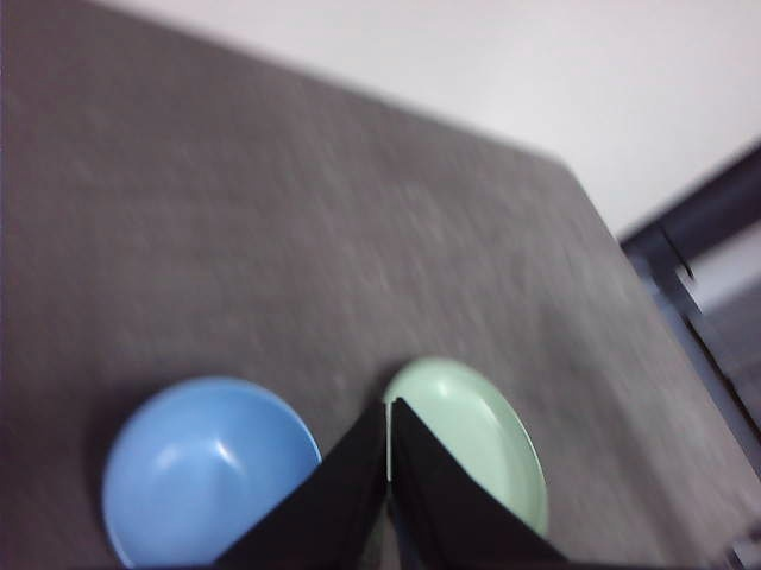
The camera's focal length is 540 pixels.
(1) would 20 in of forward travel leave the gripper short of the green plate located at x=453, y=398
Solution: nope
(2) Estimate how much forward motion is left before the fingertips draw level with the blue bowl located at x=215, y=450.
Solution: 0.216 m
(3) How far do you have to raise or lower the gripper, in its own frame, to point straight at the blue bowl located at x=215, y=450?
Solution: down by 0.175 m
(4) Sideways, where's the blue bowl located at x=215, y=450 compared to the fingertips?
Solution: left by 0.125 m
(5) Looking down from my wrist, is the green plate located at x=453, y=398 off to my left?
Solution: nope
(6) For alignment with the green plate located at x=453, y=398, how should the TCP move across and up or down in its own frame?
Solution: right by 0.065 m, down by 0.234 m
